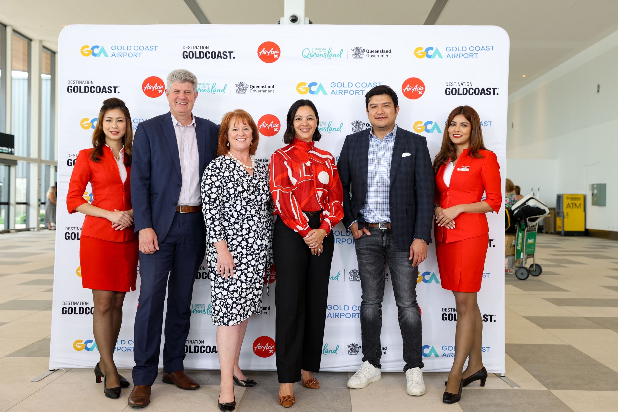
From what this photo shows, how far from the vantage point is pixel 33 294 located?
541 cm

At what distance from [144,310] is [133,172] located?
0.84 m

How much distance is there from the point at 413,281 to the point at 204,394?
154cm

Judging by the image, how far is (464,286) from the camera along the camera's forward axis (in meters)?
2.66

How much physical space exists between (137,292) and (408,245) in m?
1.99

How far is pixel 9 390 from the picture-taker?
2.65 meters

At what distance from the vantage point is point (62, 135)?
309 centimetres

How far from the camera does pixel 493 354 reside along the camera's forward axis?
3.08 meters

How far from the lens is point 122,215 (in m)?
2.57

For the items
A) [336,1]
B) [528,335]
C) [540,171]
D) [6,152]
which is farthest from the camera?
[540,171]

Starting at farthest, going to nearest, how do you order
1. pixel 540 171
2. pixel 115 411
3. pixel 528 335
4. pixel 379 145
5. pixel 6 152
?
pixel 540 171 → pixel 6 152 → pixel 528 335 → pixel 379 145 → pixel 115 411

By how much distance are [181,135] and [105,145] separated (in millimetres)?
484

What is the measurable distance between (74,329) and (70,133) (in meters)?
1.45

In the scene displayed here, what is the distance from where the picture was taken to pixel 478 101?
308 centimetres

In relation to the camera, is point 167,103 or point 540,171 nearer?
point 167,103

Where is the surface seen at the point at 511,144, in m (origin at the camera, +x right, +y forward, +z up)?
(9.76, 20.31, 2.98)

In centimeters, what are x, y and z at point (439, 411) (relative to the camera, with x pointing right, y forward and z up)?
(76, 246, -120)

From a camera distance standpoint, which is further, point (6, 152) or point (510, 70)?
point (510, 70)

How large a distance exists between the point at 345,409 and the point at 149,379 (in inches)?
46.9

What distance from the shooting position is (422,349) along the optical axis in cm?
291

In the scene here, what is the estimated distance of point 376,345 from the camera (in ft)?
9.53

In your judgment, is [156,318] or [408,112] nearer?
[156,318]

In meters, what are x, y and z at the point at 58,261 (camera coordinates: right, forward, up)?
(-1.83, 3.08, -0.41)
